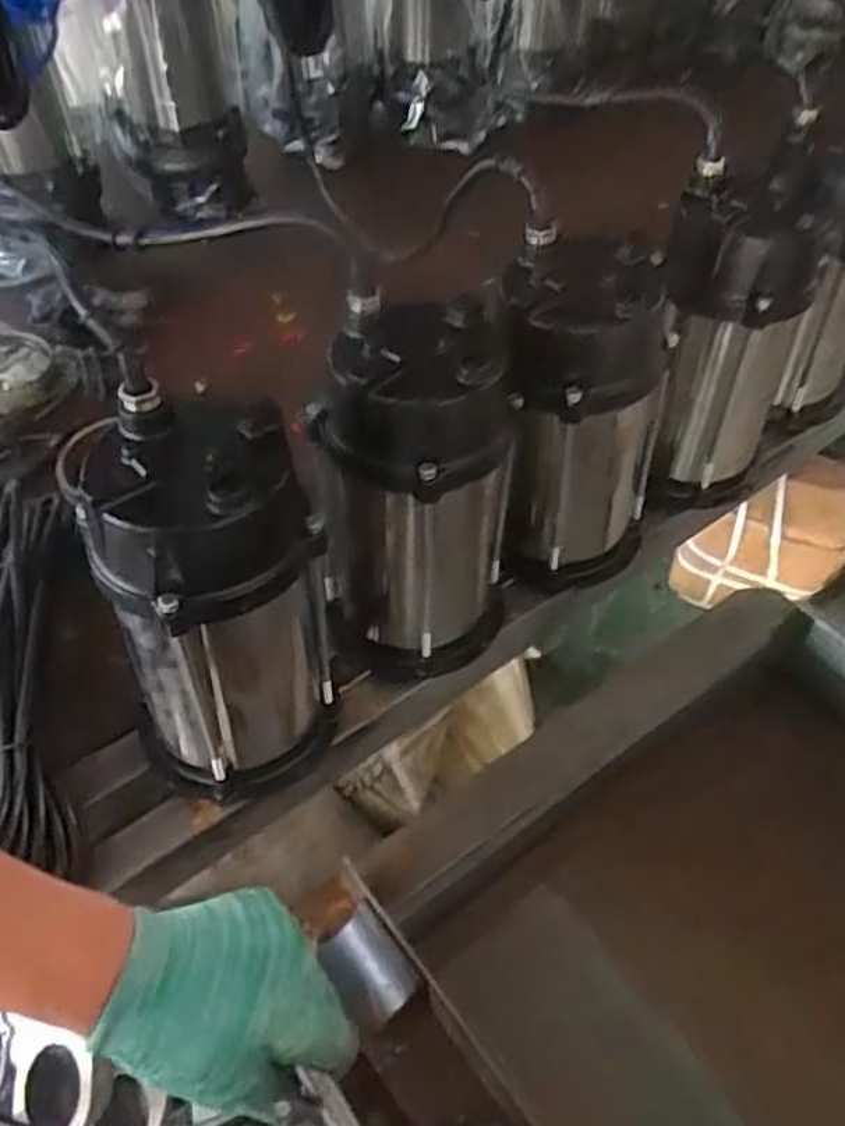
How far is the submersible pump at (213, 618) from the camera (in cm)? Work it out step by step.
Endpoints: (124, 386), (266, 783)
Actual span ≈ 27.4 cm
Apparent span = √((266 - 124)² + (783 - 386)²) = 422 px
Focal length ≈ 880 px
Distance = focal length × actual span / apparent span = 880 × 27.4 / 422 = 57.1 cm
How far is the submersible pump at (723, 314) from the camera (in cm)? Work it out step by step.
Endpoints: (732, 188), (710, 503)
Actual span ≈ 26.9 cm
Apparent span = √((732 - 710)² + (503 - 188)²) = 316 px
Distance = focal length × actual span / apparent span = 880 × 26.9 / 316 = 74.9 cm
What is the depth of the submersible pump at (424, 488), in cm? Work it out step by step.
Endpoints: (393, 303), (448, 672)
Actual span ≈ 26.4 cm
Apparent span = √((448 - 393)² + (672 - 303)²) = 373 px
Distance = focal length × actual span / apparent span = 880 × 26.4 / 373 = 62.3 cm
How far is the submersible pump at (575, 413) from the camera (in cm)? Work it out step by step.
Endpoints: (584, 238), (586, 585)
Actual span ≈ 26.3 cm
Apparent span = √((586 - 584)² + (585 - 238)²) = 347 px
Distance = focal length × actual span / apparent span = 880 × 26.3 / 347 = 66.7 cm
